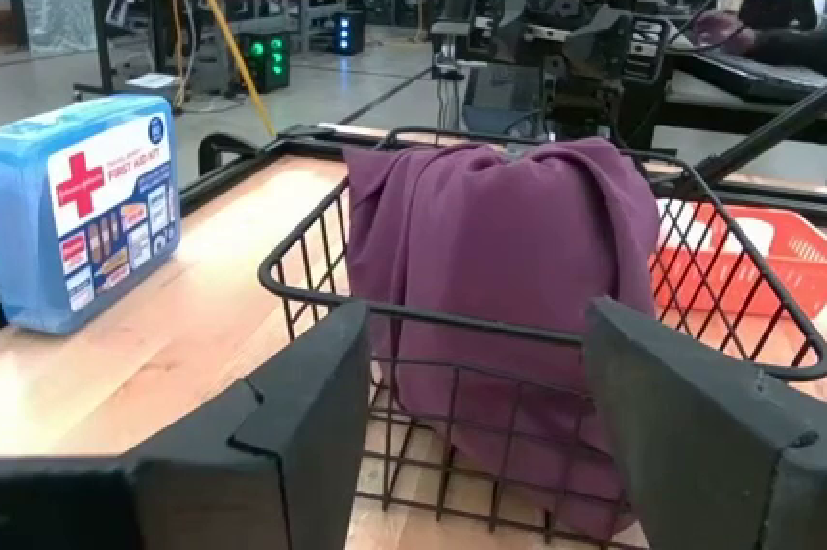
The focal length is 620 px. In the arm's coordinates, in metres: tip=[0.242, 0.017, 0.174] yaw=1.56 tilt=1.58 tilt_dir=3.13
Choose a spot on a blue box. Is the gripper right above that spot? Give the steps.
Blue box: pixel (77, 165)
Where the gripper would land: below the picture
Error right in the picture ≈ -0.226 m
Error up in the picture ≈ 0.281 m
Picture right, in the arm's axes = (cos(yaw), sin(yaw)) = (cos(1.56), sin(1.56)) = (0.011, 1.000)
Picture up, in the arm's axes = (-sin(yaw), cos(yaw)) = (-1.000, 0.011)
Move = error right × picture right + error up × picture up = -0.226 × (0.011, 1.000) + 0.281 × (-1.000, 0.011) = (-0.283, -0.223) m
Target = tip + move = (0.242, 0.017) + (-0.283, -0.223) = (-0.041, -0.206) m
Distance to move = √((-0.283)² + (-0.223)²) = 0.360 m
Lined up (within 0.02 m)? 0.360 ≥ 0.02, so no
